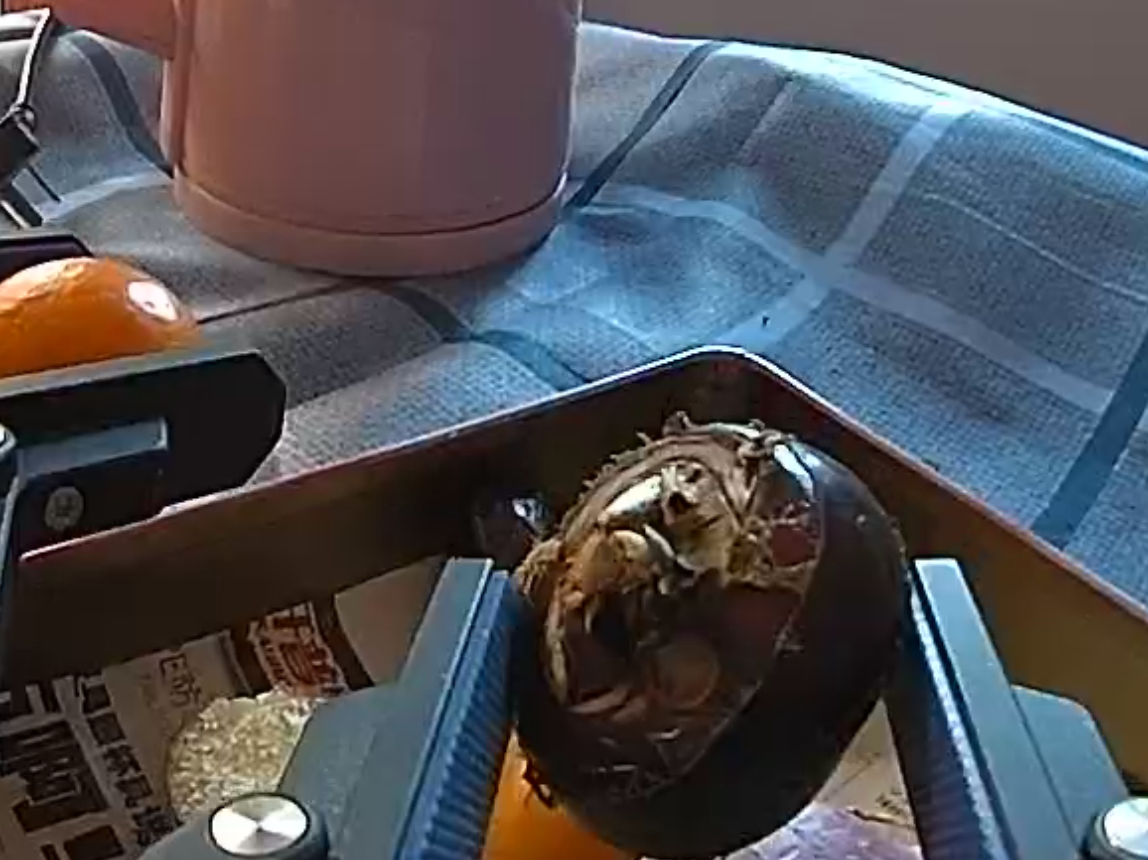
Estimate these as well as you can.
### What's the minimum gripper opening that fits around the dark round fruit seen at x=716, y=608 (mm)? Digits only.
34

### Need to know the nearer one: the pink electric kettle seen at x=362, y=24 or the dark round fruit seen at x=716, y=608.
dark round fruit

